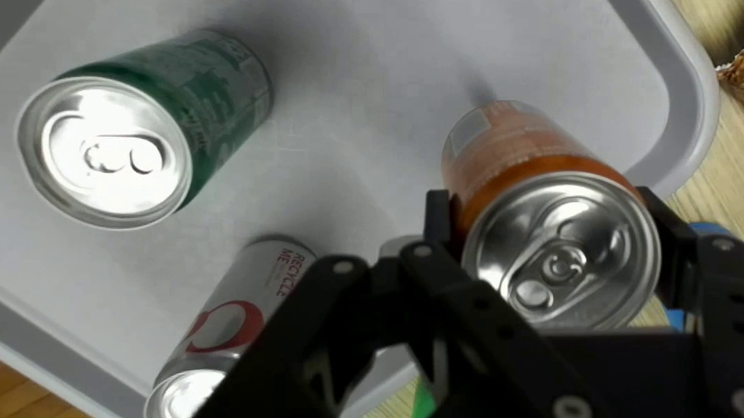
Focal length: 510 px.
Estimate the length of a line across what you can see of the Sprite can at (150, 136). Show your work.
True size: about 5.7 cm
Endpoints: (125, 53), (174, 212)
Size in the image = sqrt((174 - 125)^2 + (212 - 53)^2) = 166 px
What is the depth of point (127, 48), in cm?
25.4
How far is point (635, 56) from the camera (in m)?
0.265
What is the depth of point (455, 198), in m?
0.160
